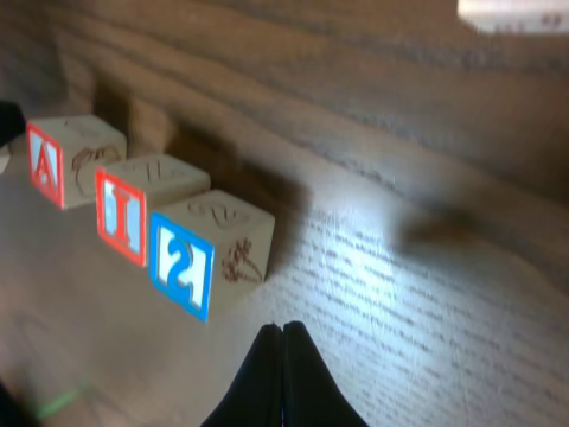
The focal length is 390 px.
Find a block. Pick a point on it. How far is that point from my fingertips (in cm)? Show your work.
Where the fingertips would meet: at (276, 353), depth ≈ 9.5 cm
Block: at (142, 183), depth ≈ 13.0 cm
Ahead = object depth - fingertip depth = 13.0 - 9.5 = 3.5 cm
Right of the fingertips ≈ -4.5 cm
Down from the fingertips ≈ -4.4 cm
Straight-line distance = √(ahead² + right² + down²) = √(3.5² + (-4.5)² + (-4.4)²) = 7.2 cm
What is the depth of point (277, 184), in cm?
12.6
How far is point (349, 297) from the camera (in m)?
0.121
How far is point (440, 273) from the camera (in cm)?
10.2
